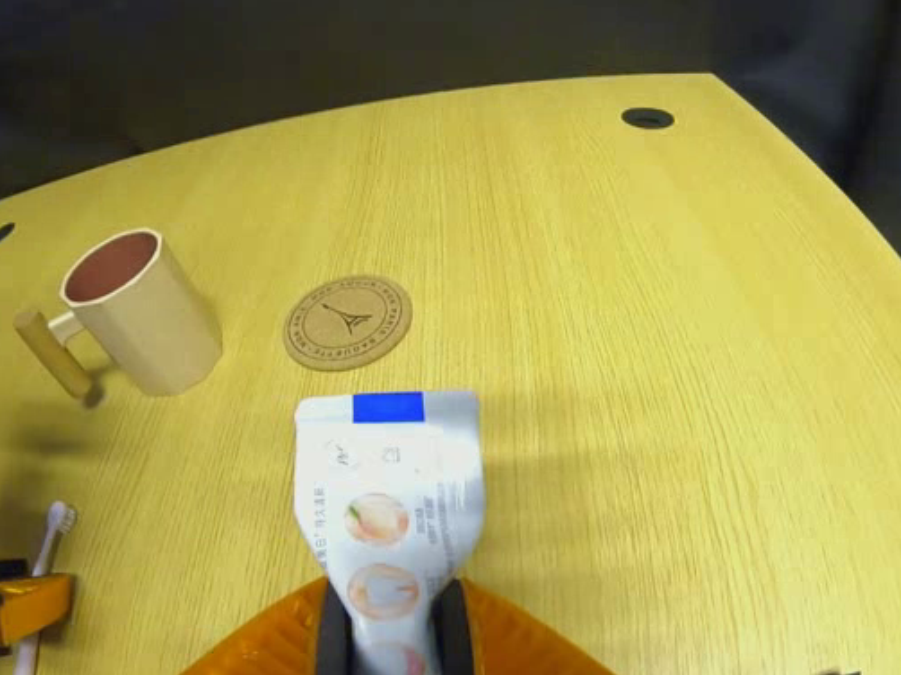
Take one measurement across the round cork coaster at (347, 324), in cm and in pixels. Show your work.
Physical span ≈ 9.1 cm
Edge pixels: (284, 323), (410, 323)
Span in pixels = 410 − 284 = 126 px
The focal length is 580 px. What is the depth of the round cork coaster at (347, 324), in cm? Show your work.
Depth = focal length × physical span ÷ span in pixels = 580 × 9.1 ÷ 126 = 41.9 cm
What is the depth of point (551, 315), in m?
0.357
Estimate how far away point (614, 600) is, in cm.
21.9
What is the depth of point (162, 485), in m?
0.325
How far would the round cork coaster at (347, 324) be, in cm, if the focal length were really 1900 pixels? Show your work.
Depth = focal length × physical span ÷ span in pixels = 1900 × 9.1 ÷ 126 = 137.2 cm
